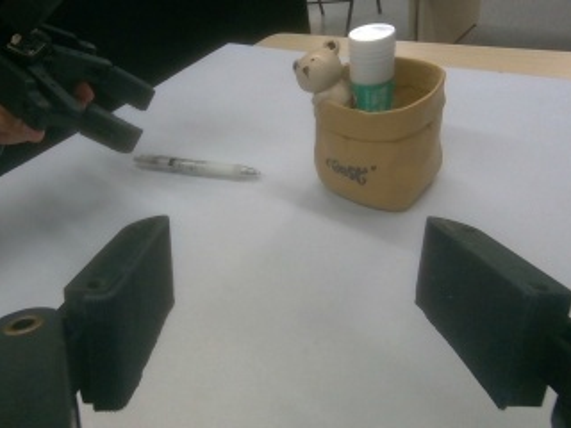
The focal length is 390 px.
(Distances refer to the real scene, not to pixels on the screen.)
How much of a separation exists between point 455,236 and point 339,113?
15.5 centimetres

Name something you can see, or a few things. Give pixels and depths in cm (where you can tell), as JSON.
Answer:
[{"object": "clear pen", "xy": [195, 166]}, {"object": "white-capped tube", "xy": [372, 56], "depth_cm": 21.8}, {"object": "tan pouch-like cup", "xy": [379, 141], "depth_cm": 22.8}]

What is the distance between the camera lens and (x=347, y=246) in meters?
0.25

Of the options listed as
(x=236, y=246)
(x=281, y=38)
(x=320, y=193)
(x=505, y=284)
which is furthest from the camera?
(x=281, y=38)

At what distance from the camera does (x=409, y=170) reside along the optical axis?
0.795ft

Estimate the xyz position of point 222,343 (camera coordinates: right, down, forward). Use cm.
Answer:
(-3.6, 7.3, 21.8)

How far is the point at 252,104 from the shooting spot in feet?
1.41

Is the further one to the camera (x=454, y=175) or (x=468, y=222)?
(x=454, y=175)

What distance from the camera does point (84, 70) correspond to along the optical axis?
1.020 ft

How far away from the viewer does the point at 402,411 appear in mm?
176

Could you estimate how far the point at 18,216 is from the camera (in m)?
0.35

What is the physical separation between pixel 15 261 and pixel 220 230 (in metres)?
0.18

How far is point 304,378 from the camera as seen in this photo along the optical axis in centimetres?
19.5

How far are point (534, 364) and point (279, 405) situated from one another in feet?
0.46

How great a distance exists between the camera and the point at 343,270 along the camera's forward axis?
240 millimetres

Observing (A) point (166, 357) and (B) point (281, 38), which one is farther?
(B) point (281, 38)

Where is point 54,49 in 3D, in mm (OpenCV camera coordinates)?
(-182, -130, 292)

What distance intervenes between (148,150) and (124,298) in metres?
0.36
